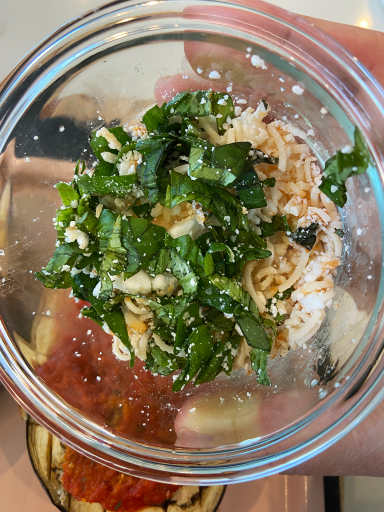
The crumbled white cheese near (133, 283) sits 0.157 m from the camera.
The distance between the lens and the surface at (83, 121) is 0.179 m.
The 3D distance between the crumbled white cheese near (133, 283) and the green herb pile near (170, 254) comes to 0.015 m.
